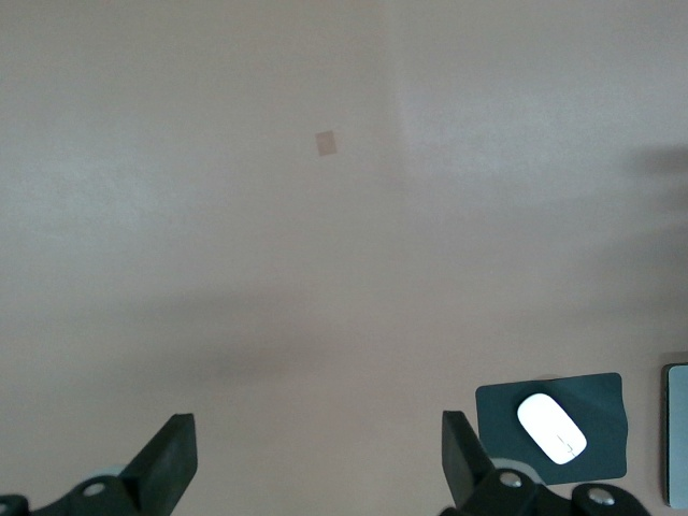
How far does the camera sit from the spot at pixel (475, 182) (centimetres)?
Somewhere near 54.7 cm.
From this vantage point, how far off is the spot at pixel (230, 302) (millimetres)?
It's roughly 573 mm from the lens.
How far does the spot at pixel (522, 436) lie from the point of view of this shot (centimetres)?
I'd estimate 58.7 cm.
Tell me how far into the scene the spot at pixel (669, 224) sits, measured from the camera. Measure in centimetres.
I'd say 55.0 cm.
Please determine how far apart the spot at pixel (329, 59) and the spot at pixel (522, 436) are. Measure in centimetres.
Roughly 57.8 cm.
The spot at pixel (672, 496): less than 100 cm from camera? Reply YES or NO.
YES
